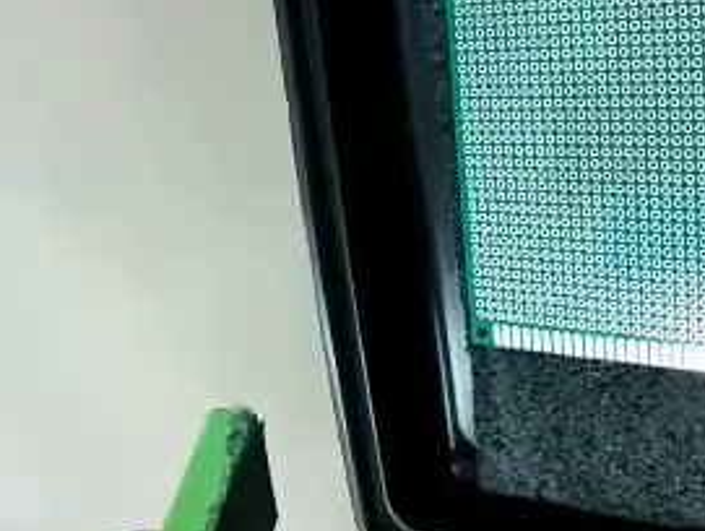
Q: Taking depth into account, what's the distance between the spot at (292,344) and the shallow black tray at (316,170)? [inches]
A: About 2.9 inches apart.
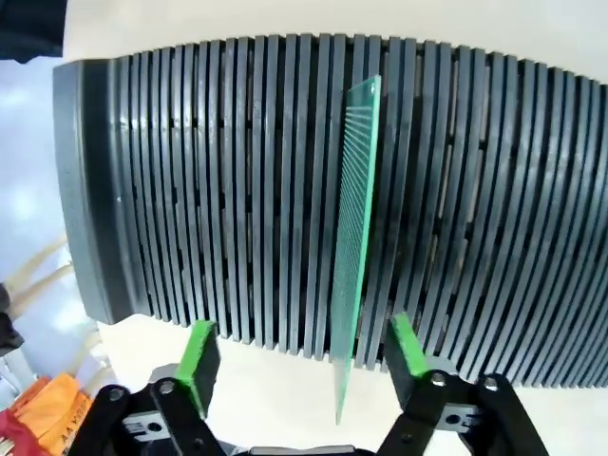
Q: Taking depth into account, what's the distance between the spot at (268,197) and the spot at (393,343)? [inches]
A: About 3.7 inches apart.
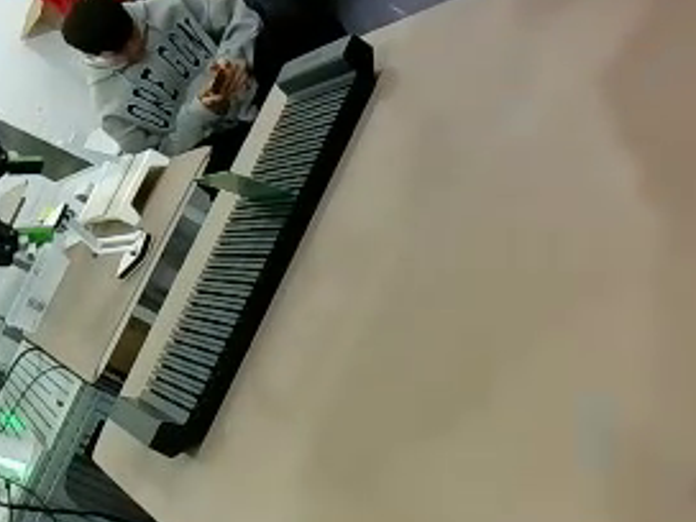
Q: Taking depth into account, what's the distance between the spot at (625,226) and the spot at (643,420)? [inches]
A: About 5.3 inches apart.
